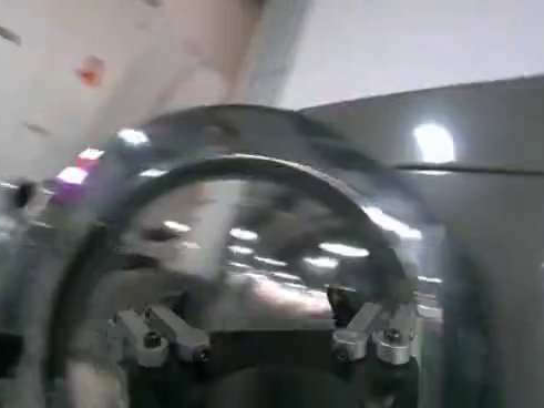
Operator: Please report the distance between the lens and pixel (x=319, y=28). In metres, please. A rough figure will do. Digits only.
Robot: 1.89
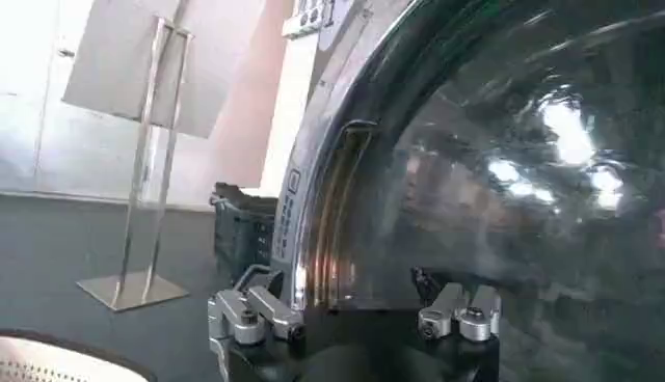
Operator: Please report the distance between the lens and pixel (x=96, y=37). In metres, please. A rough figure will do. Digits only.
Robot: 1.11
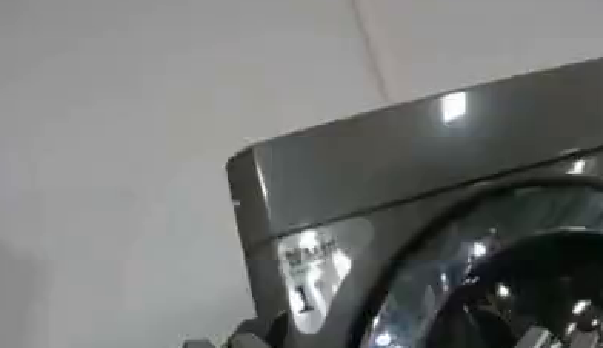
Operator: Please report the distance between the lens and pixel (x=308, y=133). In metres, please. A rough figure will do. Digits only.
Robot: 0.68
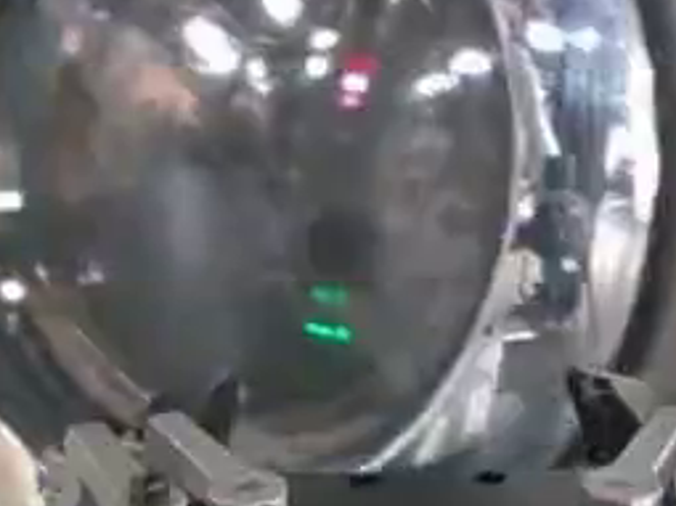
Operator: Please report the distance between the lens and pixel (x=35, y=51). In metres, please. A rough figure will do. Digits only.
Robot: 0.62
